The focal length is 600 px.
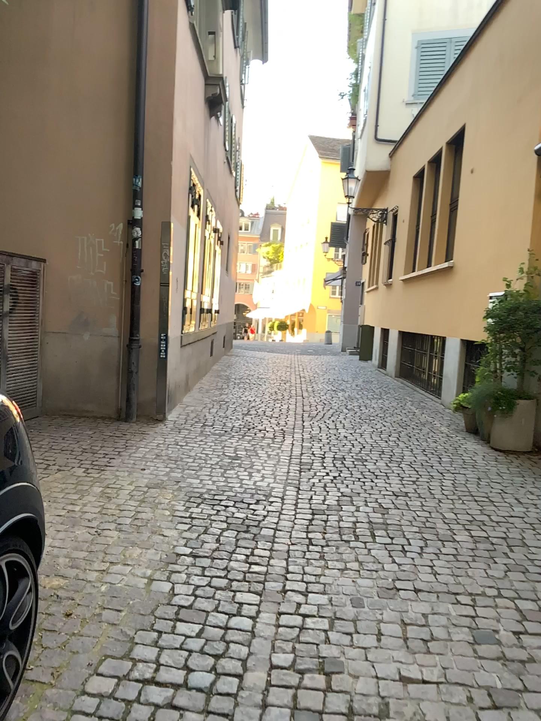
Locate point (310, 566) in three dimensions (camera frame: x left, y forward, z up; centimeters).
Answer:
(-20, 302, -108)

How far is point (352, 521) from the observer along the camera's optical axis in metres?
3.70

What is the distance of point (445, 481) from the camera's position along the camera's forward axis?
15.2 ft

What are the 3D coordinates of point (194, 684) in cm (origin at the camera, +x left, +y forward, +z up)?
(25, 204, -113)

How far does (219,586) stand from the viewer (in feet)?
9.01

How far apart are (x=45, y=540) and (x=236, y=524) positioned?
3.52 ft

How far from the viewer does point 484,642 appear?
2.38 m

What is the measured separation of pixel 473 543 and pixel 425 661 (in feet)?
4.34

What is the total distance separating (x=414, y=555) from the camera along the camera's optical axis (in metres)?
3.22

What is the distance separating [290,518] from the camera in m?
3.72

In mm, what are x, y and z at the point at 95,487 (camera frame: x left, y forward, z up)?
(1158, 3998, -898)

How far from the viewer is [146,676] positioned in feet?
6.78

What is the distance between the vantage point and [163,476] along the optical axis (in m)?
4.45

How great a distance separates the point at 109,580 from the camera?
2.70m

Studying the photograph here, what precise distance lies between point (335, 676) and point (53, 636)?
3.45 ft
